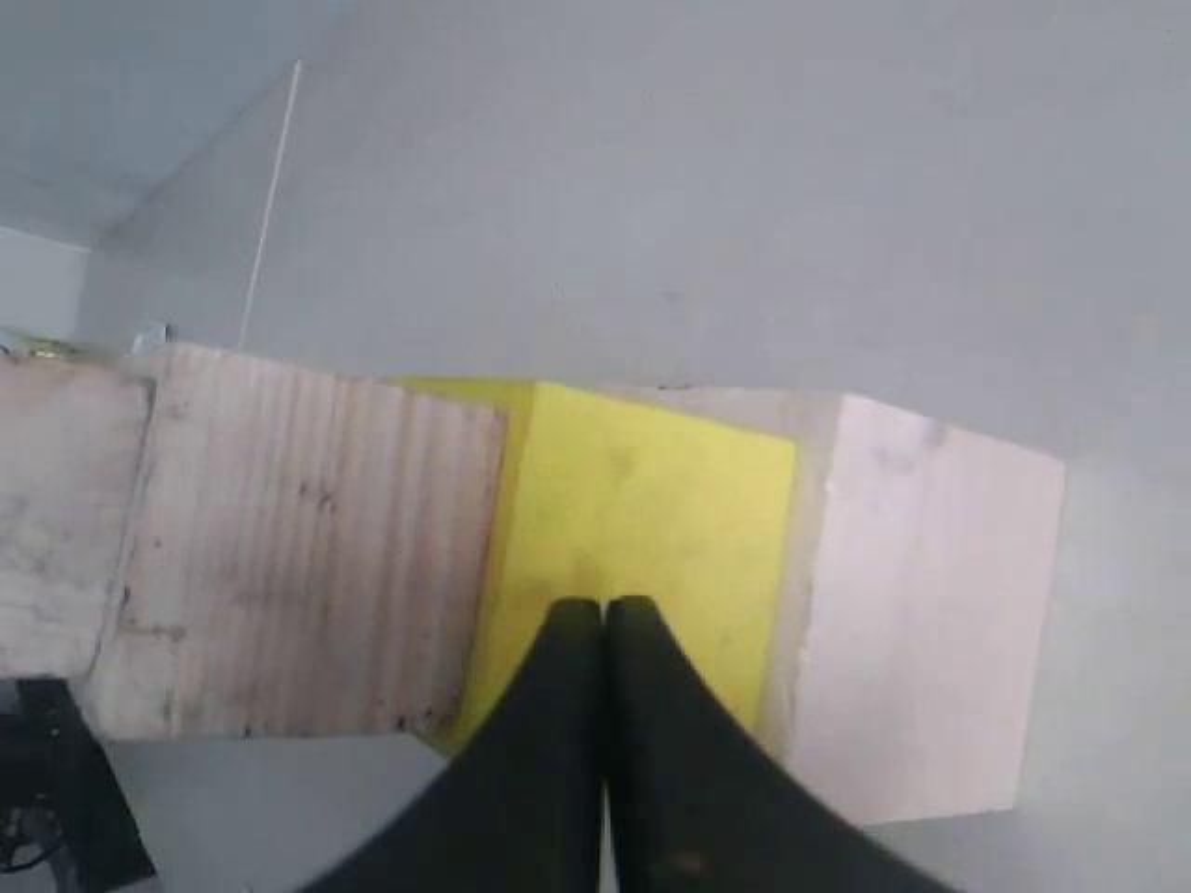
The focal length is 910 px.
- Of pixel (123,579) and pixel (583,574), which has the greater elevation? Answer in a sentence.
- Pixel (123,579) is higher.
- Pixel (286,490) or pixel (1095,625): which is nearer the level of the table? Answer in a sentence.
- It's pixel (1095,625).
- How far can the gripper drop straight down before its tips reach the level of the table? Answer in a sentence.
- The tips are 137 millimetres up.
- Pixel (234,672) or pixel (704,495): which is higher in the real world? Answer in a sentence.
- Pixel (234,672) is higher.
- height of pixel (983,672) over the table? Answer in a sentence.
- It's 23 millimetres up.
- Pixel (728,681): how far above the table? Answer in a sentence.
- Its height is 92 millimetres.
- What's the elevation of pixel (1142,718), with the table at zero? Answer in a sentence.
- Its height is 0 millimetres.
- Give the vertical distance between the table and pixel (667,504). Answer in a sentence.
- Its height is 112 millimetres.
